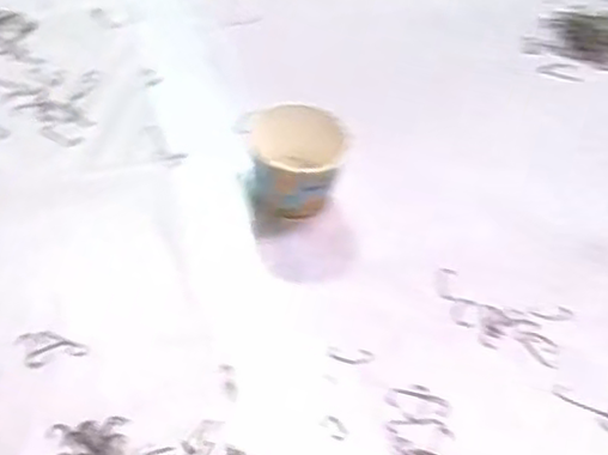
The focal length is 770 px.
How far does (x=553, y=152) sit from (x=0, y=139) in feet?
1.891

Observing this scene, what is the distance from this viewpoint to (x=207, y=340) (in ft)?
2.065

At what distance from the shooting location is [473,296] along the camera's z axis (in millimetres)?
693

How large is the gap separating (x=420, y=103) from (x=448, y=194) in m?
0.144

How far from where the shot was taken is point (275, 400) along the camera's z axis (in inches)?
23.64

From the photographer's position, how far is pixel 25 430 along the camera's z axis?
21.85 inches

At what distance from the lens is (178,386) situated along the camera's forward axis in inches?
23.48

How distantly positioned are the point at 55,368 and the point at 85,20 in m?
0.477

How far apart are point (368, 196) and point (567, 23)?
433mm

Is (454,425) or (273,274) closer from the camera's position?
(454,425)

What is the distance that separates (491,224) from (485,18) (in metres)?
0.357

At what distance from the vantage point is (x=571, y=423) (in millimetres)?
620

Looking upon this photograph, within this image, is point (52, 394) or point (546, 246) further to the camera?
point (546, 246)

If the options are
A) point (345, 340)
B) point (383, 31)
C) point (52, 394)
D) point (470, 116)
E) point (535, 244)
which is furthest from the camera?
point (383, 31)

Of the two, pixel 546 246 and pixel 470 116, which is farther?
pixel 470 116

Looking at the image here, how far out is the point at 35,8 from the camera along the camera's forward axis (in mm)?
919

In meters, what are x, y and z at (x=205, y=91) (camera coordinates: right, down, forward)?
(-0.109, -0.149, 0.851)

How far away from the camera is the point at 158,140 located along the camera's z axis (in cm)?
78.3

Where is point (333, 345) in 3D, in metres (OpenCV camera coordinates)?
(0.024, 0.098, 0.642)

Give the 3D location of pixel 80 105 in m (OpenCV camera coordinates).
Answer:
(-0.234, -0.127, 0.807)

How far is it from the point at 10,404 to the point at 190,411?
13.4 centimetres

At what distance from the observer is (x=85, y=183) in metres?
0.722

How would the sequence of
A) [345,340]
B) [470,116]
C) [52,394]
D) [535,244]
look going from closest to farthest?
[52,394] < [345,340] < [535,244] < [470,116]
